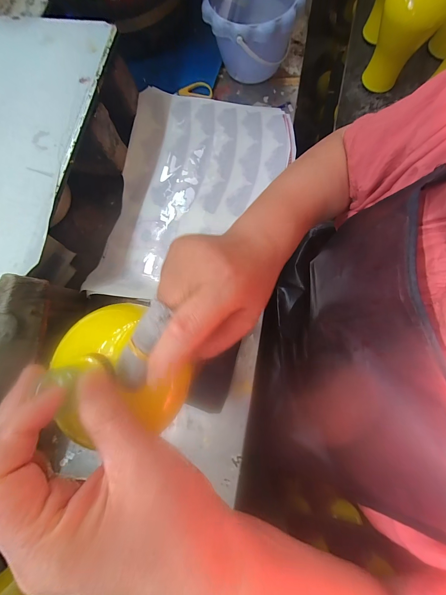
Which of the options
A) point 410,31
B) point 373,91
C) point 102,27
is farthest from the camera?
point 373,91

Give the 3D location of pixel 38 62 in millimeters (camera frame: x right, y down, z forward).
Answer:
(-256, -329, 346)

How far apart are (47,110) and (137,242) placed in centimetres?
20.5

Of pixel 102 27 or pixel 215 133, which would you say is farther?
pixel 215 133

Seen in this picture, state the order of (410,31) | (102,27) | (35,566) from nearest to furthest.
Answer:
(35,566)
(102,27)
(410,31)

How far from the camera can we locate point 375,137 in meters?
0.234

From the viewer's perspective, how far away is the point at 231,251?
0.585 ft

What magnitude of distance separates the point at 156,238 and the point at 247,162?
20.6 cm

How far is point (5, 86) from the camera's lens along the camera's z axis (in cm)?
35.4

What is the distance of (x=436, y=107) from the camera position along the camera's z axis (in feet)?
0.581

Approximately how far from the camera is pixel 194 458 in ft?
1.280

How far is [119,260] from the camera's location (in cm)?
42.8

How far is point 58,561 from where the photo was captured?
0.397ft

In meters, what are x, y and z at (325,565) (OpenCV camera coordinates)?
(0.076, 0.191, 0.210)

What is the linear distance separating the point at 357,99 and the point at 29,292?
26.89 inches

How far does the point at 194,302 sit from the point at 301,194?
0.170 m

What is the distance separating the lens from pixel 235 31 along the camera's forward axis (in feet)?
1.130

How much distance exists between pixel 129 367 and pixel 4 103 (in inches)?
17.21

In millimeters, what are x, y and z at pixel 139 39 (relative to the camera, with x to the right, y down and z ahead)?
(-148, -465, 435)

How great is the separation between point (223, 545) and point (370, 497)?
162mm

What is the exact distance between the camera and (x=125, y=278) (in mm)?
417

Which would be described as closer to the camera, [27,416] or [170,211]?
[27,416]

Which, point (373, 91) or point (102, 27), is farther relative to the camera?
point (373, 91)
